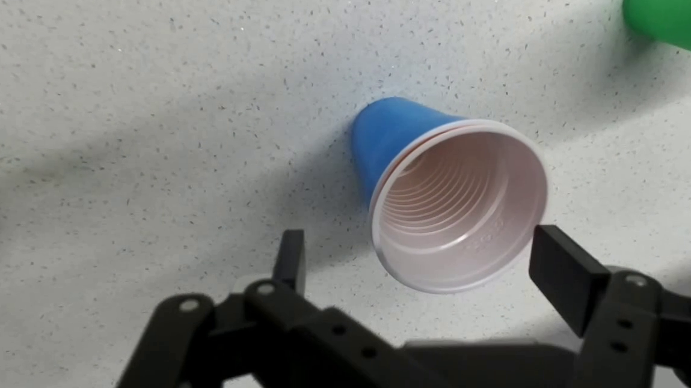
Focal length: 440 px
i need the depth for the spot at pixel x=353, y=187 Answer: Roughly 33.5 centimetres
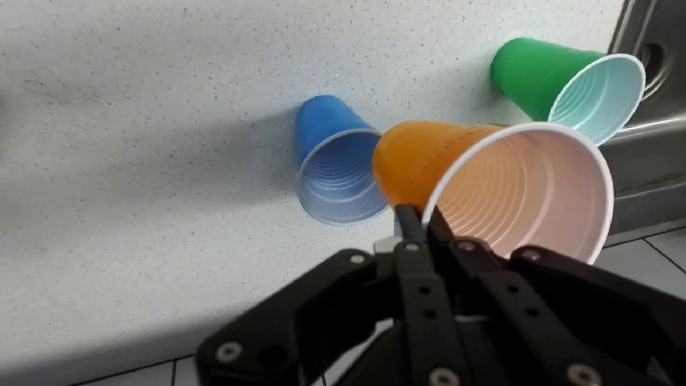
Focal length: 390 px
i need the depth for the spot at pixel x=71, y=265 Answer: Roughly 43.9 centimetres
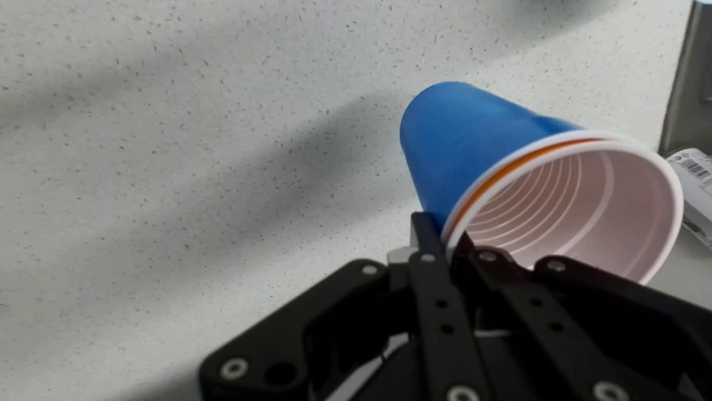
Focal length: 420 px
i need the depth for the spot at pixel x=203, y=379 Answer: Roughly 8.2 centimetres
